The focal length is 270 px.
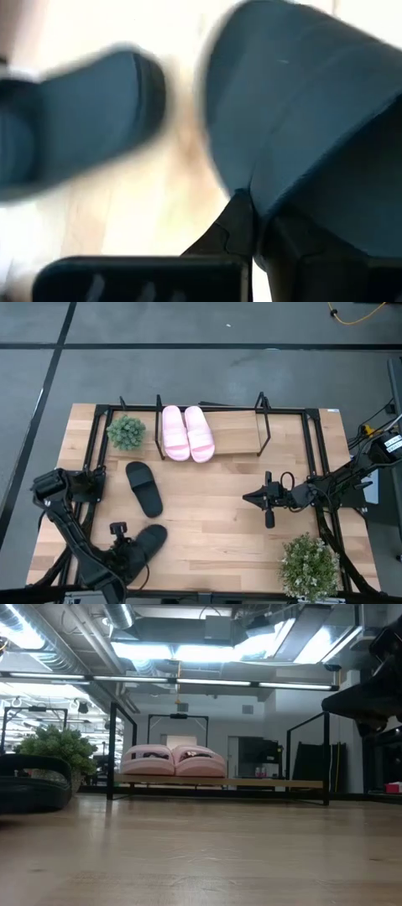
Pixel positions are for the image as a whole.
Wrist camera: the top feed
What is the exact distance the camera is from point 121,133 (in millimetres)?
186

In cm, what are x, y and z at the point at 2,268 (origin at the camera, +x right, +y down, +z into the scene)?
(-20.4, 12.2, 29.3)

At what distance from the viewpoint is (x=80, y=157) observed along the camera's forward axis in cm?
21.2

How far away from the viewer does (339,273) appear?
1.40 inches

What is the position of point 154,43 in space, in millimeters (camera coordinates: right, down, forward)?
(-34, -79, 203)

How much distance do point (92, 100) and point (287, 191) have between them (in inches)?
6.52

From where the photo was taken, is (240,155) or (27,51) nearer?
(240,155)

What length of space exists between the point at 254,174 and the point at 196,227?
0.098 meters

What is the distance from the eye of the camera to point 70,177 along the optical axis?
0.237 meters

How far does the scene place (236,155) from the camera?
103mm

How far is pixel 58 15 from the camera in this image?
0.260 meters

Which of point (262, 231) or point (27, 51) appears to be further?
point (27, 51)

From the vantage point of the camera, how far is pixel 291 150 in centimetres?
8.1

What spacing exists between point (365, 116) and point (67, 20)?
0.876ft

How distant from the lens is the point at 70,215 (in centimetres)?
24.5

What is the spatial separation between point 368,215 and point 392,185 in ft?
0.054

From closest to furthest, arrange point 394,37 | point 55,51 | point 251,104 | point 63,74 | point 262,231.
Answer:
point 262,231 → point 251,104 → point 394,37 → point 63,74 → point 55,51
